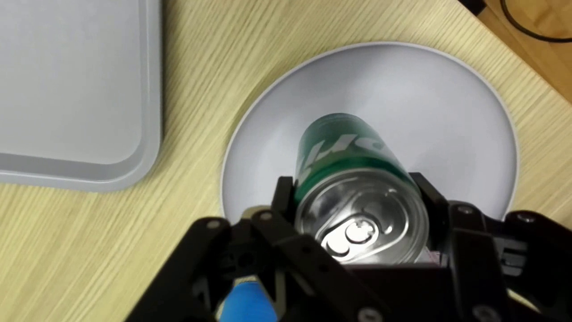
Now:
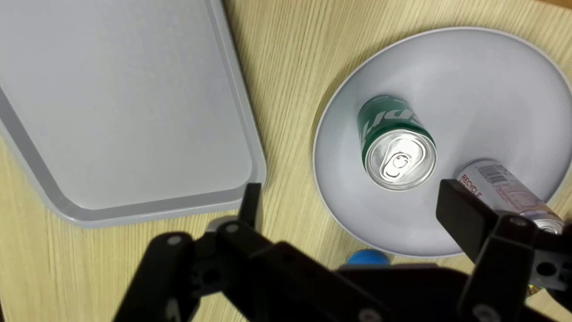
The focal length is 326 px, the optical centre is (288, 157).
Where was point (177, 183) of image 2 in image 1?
[17, 133]
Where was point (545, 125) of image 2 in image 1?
[481, 190]
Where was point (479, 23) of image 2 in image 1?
[456, 57]
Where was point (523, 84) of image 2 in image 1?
[476, 140]
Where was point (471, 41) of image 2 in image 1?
[444, 74]
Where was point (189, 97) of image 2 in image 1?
[73, 14]
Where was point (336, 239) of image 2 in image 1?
hidden
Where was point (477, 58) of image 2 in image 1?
[443, 95]
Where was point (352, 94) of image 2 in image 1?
[298, 88]
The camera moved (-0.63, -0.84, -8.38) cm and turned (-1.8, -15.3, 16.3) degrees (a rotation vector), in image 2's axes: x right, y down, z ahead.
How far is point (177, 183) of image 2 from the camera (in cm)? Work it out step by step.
Match in image 1: (17, 133)
Lens distortion: small
Without the rotation = (17, 133) rotated by (1.8, 15.3, -16.3) degrees = (141, 181)
Shift in x = 141 − 177 = -36 px
Pixels from centre = 141 − 288 = -147 px
Depth = (focal length × move right − pixels from centre × move ahead) ÷ shift = (326 × (-0.63) − (-147) × (-8.38)) ÷ (-36) = (-205.38 − 1231.86) ÷ (-36) = -1437.24 ÷ (-36) = 39.9 cm
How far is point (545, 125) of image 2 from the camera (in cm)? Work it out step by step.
Match in image 1: (481, 190)
Lens distortion: small
Without the rotation = (481, 190) rotated by (1.8, 15.3, -16.3) degrees = (624, 103)
Shift in x = 624 − 545 = 79 px
Pixels from centre = 624 − 288 = 336 px
Depth = (focal length × move right − pixels from centre × move ahead) ÷ shift = (326 × (-0.63) − 336 × (-8.38)) ÷ 79 = (-205.38 − (-2815.68)) ÷ 79 = 2610.3 ÷ 79 = 33.0 cm
